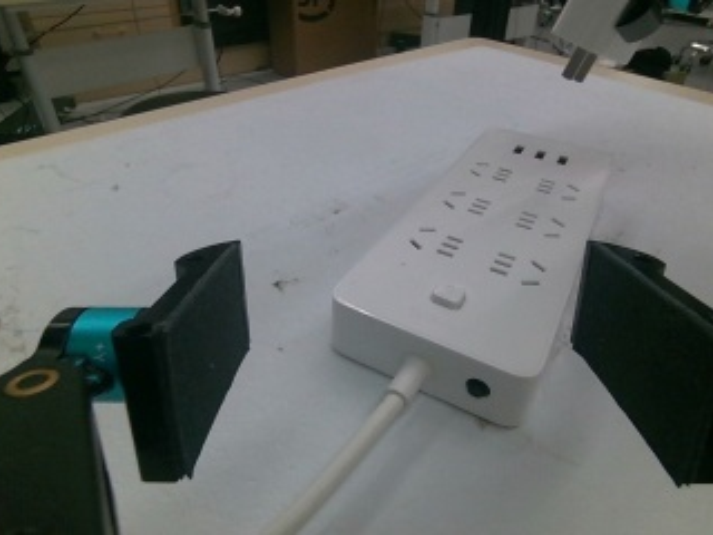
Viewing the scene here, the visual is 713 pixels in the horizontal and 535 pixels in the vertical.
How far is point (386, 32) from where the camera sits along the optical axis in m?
2.759

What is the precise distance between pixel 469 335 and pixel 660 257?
0.536ft

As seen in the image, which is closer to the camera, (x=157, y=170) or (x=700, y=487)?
(x=700, y=487)

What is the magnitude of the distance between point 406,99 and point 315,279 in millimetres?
285

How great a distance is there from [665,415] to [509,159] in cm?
24.1

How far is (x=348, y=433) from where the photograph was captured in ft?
0.591

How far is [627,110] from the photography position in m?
0.459

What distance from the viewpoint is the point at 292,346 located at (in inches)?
8.42

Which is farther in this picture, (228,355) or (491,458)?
(491,458)

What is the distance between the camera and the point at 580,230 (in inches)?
9.32

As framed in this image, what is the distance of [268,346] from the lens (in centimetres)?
21.4

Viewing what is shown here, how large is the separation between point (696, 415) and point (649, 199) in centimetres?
29.9

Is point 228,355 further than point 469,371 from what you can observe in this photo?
No

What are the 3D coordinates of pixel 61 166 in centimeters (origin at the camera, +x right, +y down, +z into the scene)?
(-21.0, -7.2, 34.7)

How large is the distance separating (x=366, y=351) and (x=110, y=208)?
0.662 feet

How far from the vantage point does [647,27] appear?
0.682 feet

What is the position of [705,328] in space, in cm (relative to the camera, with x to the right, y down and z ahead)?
(5.2, 0.9, 7.0)

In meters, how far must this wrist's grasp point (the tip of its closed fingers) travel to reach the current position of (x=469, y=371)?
0.074

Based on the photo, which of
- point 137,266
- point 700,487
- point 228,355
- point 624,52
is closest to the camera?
point 228,355

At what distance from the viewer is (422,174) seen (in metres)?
0.343

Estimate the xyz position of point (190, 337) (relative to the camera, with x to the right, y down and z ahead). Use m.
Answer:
(-0.027, 0.011, 0.079)

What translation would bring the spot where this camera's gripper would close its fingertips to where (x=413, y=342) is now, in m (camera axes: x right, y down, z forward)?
(0.009, 0.021, 0.068)

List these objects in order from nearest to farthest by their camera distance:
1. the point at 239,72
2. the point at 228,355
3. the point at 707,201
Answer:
the point at 228,355 → the point at 707,201 → the point at 239,72

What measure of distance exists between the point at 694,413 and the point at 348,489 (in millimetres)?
118

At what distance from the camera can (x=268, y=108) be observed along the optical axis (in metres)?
0.443

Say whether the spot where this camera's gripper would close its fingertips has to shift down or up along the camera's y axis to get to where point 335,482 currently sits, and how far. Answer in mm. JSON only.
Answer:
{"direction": "down", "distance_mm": 61}

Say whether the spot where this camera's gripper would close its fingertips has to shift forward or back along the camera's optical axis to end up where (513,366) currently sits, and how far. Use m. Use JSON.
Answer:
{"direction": "forward", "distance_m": 0.054}
